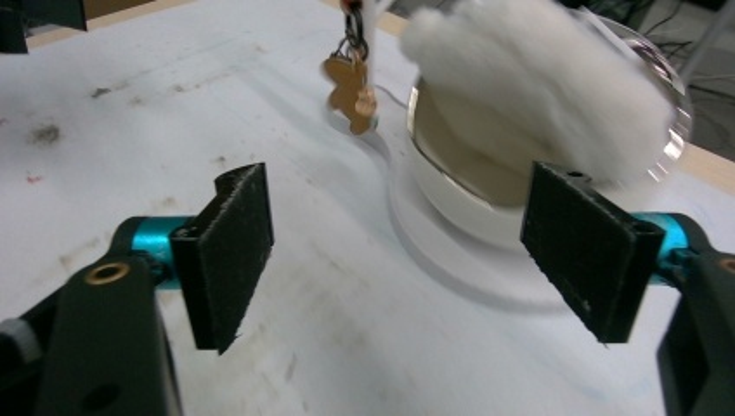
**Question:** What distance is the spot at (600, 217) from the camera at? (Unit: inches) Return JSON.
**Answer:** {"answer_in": 3.3}

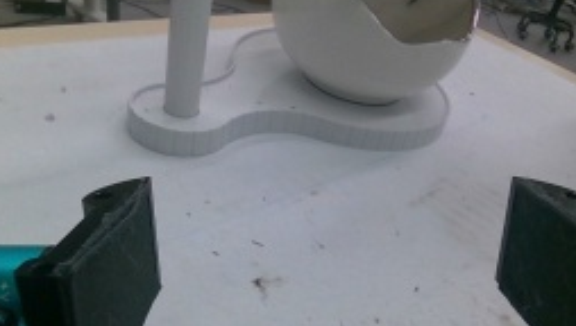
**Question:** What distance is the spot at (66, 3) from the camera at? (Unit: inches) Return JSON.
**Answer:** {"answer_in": 75.9}

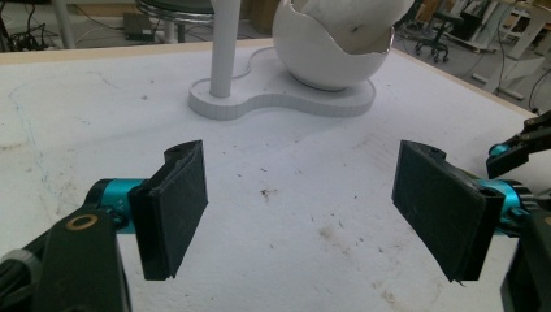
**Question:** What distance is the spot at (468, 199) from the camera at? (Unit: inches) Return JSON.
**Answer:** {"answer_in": 2.8}

